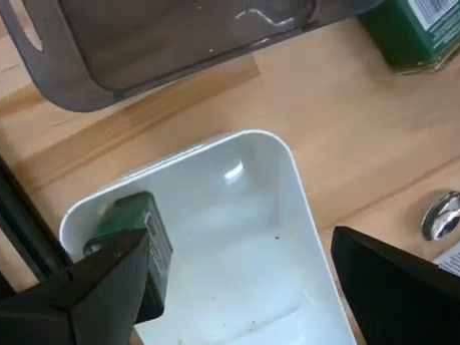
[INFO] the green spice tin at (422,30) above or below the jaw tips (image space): Above.
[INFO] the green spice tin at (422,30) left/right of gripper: Right.
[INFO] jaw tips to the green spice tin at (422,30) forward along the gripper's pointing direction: 5.4 inches.
